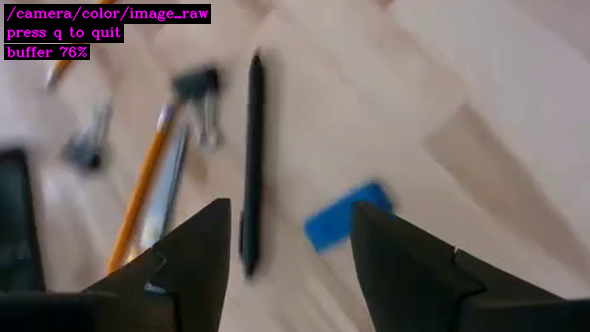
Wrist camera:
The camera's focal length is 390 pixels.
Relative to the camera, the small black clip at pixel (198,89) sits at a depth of 26.6 cm.
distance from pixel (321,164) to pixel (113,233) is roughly 17.4 cm
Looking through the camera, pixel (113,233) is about 29.3 cm away.
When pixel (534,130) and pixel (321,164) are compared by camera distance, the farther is pixel (321,164).
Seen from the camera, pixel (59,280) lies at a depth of 31.2 cm.
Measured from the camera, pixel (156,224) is 27.6 cm away.
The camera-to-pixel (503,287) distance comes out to 6.4 cm.
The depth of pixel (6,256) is 33.0 cm.
